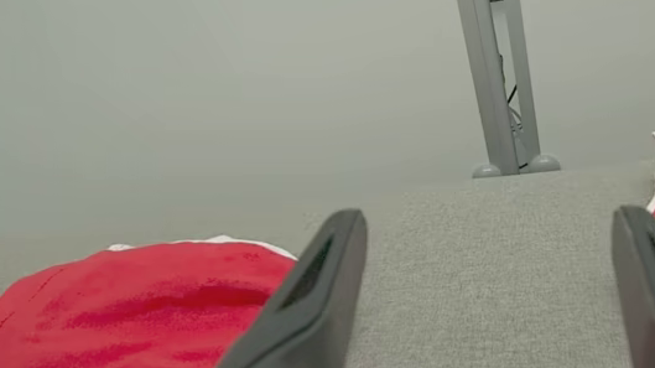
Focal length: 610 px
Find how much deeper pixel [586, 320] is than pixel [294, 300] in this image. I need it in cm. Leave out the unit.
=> 17.7
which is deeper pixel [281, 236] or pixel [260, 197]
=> pixel [260, 197]
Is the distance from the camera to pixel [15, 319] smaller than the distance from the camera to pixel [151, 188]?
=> yes
